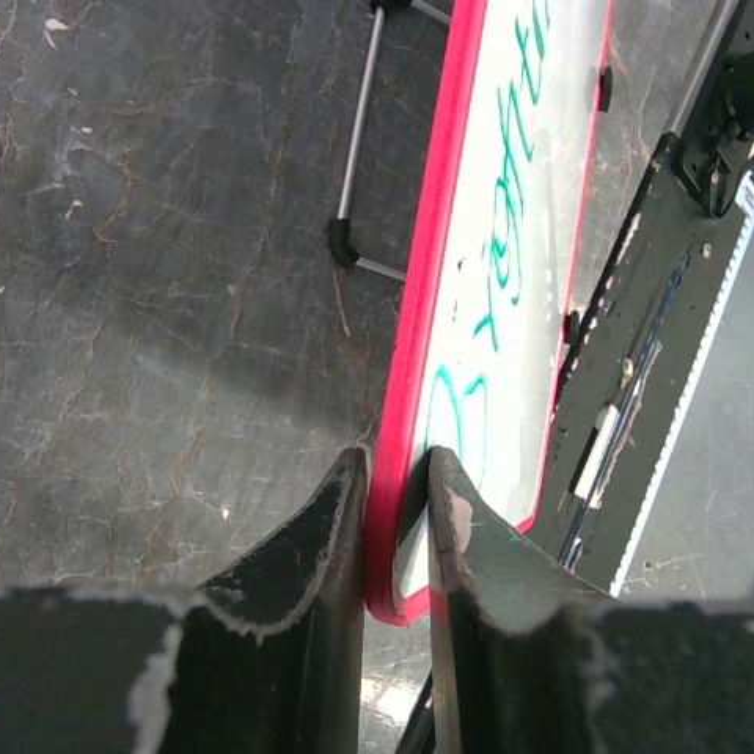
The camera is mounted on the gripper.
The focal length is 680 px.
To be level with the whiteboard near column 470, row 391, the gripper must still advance 2.4 cm.
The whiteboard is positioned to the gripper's right.
